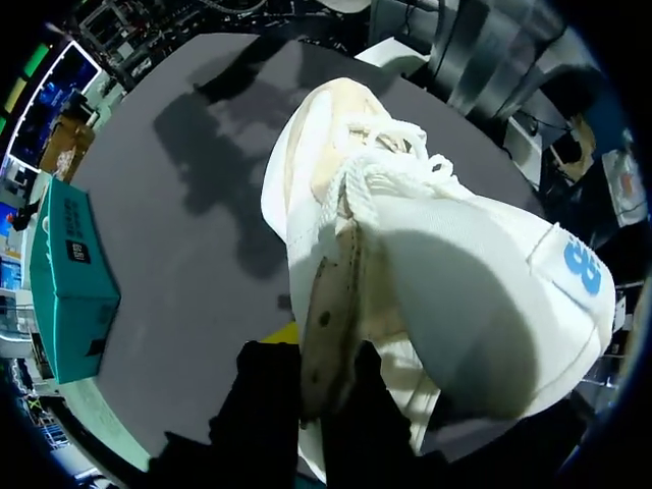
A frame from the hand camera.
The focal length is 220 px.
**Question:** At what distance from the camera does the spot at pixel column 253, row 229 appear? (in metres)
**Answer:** The depth is 0.248 metres.

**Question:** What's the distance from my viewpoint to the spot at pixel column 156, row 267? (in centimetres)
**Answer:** That's 25.0 centimetres.

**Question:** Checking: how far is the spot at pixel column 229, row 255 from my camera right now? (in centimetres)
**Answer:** Somewhere near 24.5 centimetres.

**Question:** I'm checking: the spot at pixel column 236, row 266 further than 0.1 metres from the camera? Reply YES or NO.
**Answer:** YES

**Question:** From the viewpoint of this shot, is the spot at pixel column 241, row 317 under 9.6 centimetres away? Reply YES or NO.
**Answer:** NO

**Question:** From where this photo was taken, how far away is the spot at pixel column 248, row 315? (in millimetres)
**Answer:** I'd estimate 231 millimetres.

